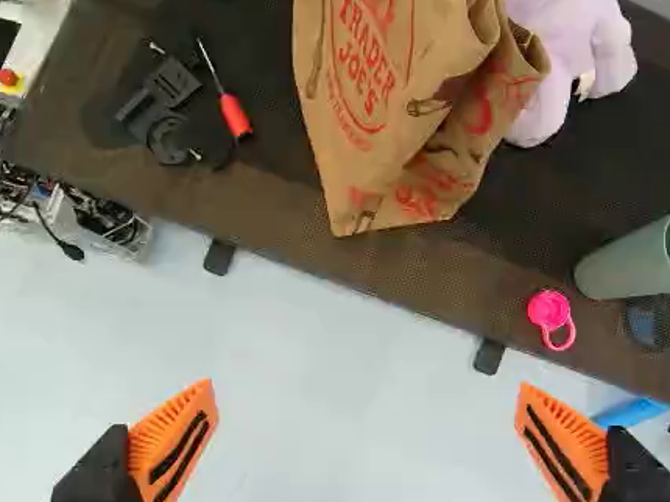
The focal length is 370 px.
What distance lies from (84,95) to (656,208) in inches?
34.07

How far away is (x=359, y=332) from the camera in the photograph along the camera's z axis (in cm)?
113.4

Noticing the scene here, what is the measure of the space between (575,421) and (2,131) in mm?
1050

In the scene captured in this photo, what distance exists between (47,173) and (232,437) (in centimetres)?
81.3

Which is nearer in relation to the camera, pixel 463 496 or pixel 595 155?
pixel 595 155

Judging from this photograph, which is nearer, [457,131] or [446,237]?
[457,131]

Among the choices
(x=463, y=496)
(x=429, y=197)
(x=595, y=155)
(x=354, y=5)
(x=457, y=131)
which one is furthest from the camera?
(x=463, y=496)

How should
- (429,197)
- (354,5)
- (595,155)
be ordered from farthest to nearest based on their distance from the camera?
(595,155)
(429,197)
(354,5)

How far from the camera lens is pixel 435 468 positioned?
3.313 feet

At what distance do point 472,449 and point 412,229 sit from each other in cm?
85.4

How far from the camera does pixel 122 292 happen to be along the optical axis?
1179 mm

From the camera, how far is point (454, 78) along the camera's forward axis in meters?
0.242

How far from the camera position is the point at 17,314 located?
45.90 inches

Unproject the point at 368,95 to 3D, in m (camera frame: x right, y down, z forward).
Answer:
(0.038, -0.165, 0.435)

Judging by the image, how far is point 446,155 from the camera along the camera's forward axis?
1.153ft

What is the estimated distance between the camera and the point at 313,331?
1137 mm

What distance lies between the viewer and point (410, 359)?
110.7 centimetres

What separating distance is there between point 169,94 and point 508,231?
0.525m

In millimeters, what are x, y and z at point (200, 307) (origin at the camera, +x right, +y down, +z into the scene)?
(-410, 179, 1162)

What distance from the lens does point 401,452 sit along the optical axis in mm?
1026

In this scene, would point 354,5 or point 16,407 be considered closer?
point 354,5

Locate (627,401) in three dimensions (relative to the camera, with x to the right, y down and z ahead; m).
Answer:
(0.934, 0.474, 1.047)

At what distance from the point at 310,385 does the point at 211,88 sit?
0.812 metres
